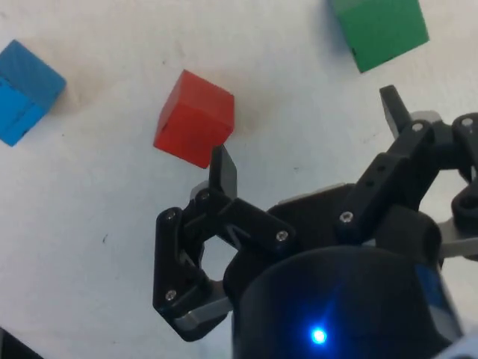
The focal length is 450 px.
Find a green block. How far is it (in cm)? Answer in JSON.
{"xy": [379, 29], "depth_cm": 30.1}
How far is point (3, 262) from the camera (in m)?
0.531
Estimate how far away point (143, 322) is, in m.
0.614
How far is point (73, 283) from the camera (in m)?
0.557
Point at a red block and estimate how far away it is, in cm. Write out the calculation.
Location: (196, 118)
Opposite edges: (179, 157), (215, 85)
Size in the image = √((215 - 179)² + (157 - 85)²) = 80 px
Real size ≈ 6.7 cm
Depth = focal length × real size / size in the image = 450 × 6.7 / 80 = 37.7 cm
